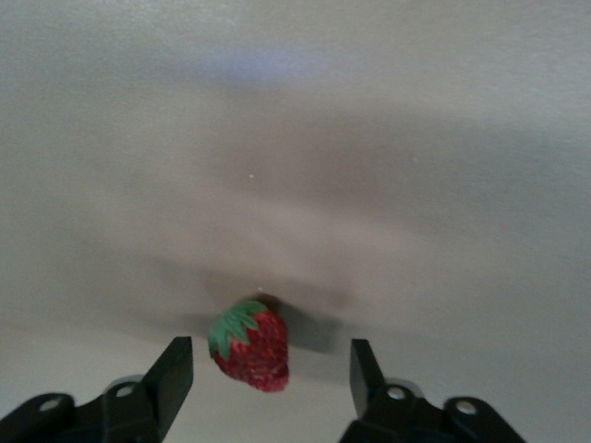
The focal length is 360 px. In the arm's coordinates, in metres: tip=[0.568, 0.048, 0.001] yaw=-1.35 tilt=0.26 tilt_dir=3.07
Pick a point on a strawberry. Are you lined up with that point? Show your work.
Strawberry: pixel (251, 344)
Going straight down, the gripper lands at: (274, 352)
Offset right in the picture ≈ -0.007 m
Offset up in the picture ≈ 0.019 m
Picture right, in the arm's axes = (cos(yaw), sin(yaw)) = (cos(-1.35), sin(-1.35)) = (0.219, -0.976)
Picture up, in the arm's axes = (-sin(yaw), cos(yaw)) = (0.976, 0.219)
Move = offset right · picture right + offset up · picture up = -0.007 · (0.219, -0.976) + 0.019 · (0.976, 0.219) = (0.017, 0.011) m
Target = tip + move = (0.568, 0.048) + (0.017, 0.011) = (0.585, 0.059) m
Distance to move = √(0.017² + 0.011²) = 0.02025 m
Lined up (within 0.02 m)? 0.02025 ≥ 0.02, so no
